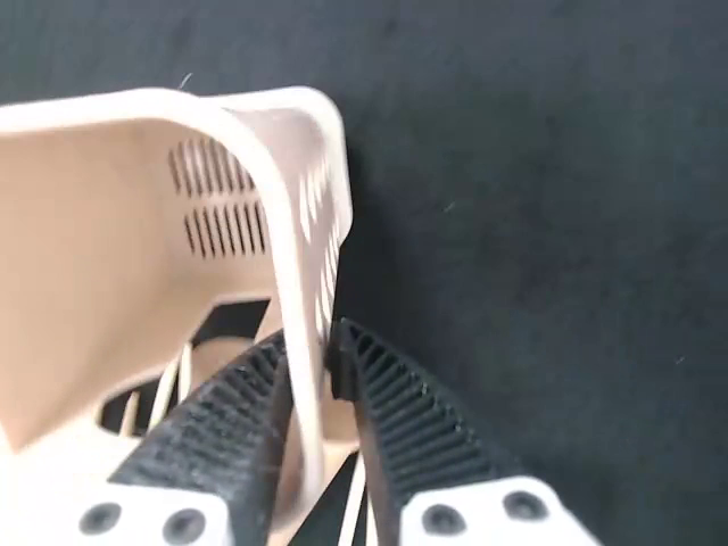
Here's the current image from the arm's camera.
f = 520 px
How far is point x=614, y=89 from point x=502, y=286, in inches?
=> 4 in
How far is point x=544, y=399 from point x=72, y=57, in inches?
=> 10 in
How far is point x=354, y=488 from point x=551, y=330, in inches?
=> 5 in
